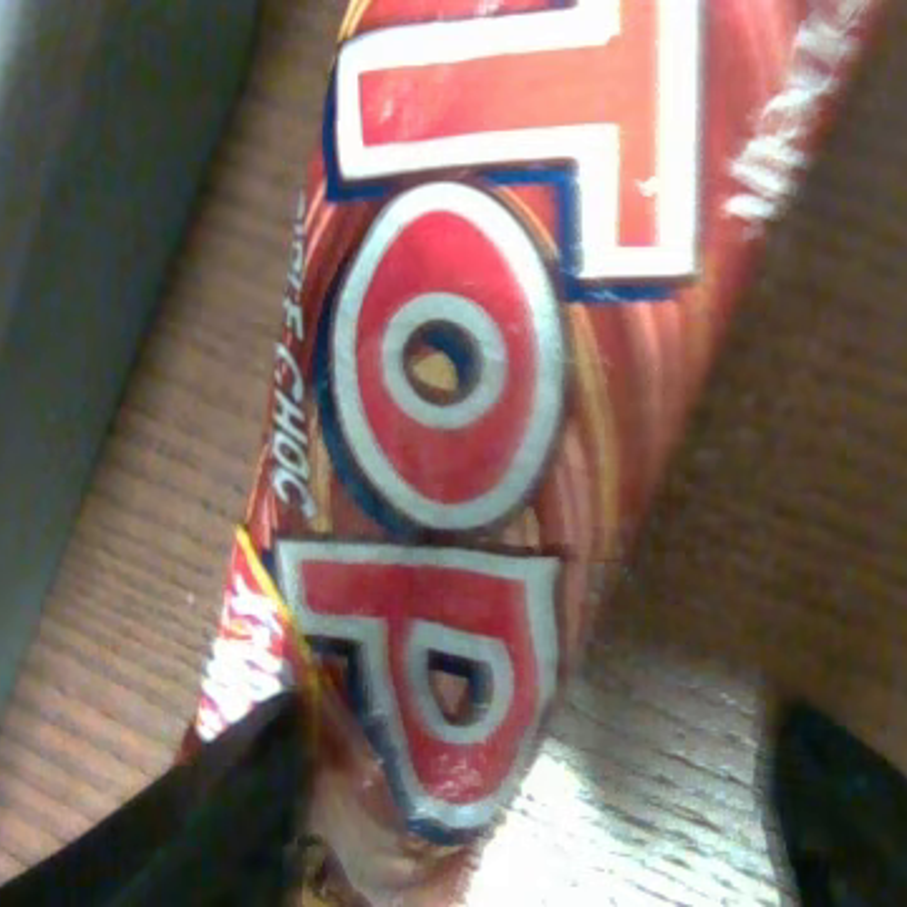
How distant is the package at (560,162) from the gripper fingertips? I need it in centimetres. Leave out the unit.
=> 6.4
